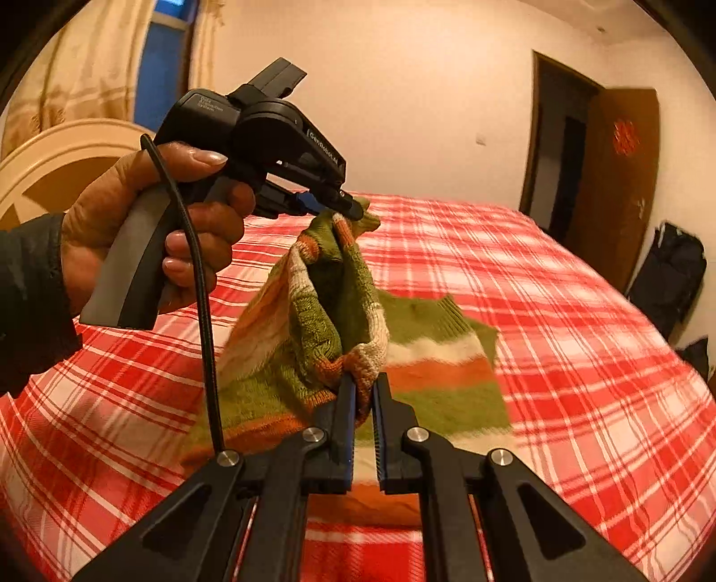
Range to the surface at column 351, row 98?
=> It's 1565mm away.
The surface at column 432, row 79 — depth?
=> 1466mm.
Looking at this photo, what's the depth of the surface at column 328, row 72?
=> Approximately 1443mm.
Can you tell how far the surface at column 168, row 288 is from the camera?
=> Depth: 107mm.
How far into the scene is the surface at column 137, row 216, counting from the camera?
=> I'd estimate 89mm.
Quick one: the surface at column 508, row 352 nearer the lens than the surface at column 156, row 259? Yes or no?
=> no
